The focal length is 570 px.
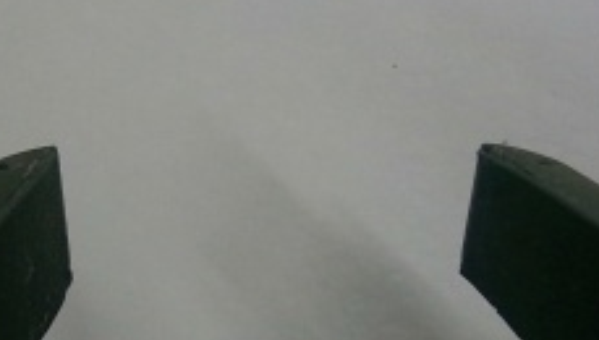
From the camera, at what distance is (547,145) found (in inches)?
5.67

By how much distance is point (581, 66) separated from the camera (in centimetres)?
15.3

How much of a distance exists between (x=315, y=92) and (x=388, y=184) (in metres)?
0.034

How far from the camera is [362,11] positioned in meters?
0.169

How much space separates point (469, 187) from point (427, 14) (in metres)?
0.054

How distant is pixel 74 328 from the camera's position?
131mm

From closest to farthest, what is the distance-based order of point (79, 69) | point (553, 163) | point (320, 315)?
point (553, 163)
point (320, 315)
point (79, 69)

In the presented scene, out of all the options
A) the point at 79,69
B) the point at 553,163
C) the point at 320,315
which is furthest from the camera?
the point at 79,69

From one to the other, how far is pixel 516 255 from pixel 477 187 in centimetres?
1.5

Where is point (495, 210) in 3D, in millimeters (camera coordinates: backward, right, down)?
(-99, 32, 7)

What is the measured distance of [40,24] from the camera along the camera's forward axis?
0.590 feet

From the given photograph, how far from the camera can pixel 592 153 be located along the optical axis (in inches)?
5.59

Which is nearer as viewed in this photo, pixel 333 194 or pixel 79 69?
pixel 333 194

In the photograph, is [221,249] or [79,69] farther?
[79,69]

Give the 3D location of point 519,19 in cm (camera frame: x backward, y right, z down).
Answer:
(-16.2, 5.8, -4.0)

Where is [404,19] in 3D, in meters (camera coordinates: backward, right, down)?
(-0.167, 0.029, -0.042)

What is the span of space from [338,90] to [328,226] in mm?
40

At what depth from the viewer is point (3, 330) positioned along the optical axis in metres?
0.070

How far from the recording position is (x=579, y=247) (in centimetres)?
8.2

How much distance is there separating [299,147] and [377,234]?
31 mm

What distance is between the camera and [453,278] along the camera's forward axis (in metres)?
0.130

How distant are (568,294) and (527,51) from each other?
90 mm

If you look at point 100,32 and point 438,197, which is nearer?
point 438,197
